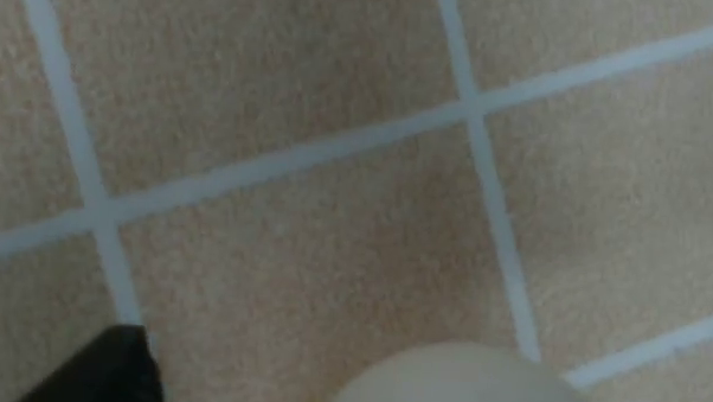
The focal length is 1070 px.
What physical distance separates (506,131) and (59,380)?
0.07 meters

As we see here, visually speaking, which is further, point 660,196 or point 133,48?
point 660,196

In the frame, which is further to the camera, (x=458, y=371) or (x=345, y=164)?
(x=345, y=164)

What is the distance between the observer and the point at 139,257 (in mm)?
128

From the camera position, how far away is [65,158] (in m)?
0.12

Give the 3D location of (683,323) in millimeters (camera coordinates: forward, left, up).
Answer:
(150, -46, -17)

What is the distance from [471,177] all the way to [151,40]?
0.145ft

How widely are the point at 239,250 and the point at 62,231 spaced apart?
0.02 meters

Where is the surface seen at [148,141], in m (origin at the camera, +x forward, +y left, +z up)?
(0.128, 0.024, 0.007)

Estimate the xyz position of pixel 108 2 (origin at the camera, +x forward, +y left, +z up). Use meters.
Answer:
(0.125, 0.029, 0.023)

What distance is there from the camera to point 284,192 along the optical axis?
0.13 m

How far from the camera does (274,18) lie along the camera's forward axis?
0.429 ft

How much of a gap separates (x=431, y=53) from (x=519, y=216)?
0.081 ft

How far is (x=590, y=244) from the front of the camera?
0.477ft

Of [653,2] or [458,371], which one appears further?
[653,2]

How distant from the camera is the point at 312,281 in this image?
0.13 meters

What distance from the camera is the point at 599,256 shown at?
0.15 metres

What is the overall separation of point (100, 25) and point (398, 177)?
41 mm

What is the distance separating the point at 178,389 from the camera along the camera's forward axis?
0.13 m

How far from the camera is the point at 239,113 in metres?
0.13
